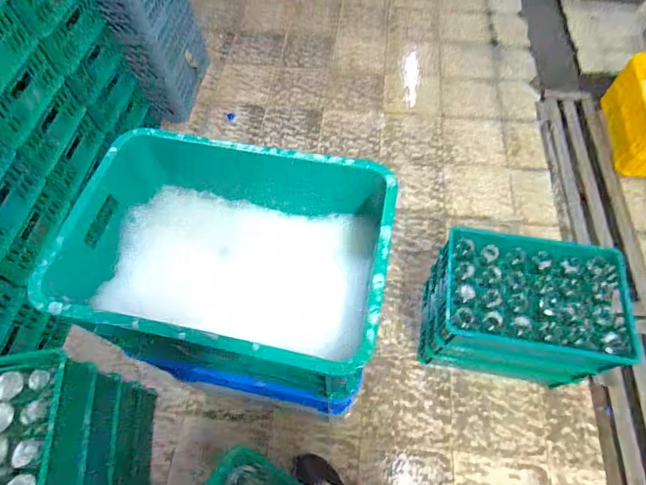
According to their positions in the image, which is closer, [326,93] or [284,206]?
[284,206]

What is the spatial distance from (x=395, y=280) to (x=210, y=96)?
4.969 feet

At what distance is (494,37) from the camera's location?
2.338 meters

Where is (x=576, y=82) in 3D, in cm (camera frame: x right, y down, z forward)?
(144.8, -91.2, 224.3)

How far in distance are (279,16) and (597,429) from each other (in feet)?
8.840

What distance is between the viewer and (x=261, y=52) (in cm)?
240.9

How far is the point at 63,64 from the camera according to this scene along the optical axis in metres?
1.437

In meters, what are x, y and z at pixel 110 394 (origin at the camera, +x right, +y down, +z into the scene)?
(-0.581, 0.417, 1.075)

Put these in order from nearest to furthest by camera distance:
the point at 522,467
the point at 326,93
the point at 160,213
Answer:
the point at 160,213
the point at 522,467
the point at 326,93

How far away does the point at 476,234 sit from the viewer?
116.4 cm

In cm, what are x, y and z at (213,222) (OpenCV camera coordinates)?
(-23.7, -4.2, 85.2)

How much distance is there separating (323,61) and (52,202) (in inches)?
64.30

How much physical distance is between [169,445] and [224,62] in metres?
2.095

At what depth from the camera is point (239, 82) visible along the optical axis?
2.288 meters

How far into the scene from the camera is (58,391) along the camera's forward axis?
85.7cm

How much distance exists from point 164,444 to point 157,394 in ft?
0.534

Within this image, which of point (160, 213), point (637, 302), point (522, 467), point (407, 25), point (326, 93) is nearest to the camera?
point (160, 213)

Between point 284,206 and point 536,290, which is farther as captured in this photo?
point 536,290

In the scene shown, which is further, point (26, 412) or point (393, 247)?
point (393, 247)

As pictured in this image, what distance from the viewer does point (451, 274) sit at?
114.1cm

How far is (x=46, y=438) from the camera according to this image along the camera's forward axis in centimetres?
80.8

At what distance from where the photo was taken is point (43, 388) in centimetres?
86.9

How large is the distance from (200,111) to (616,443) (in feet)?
7.617
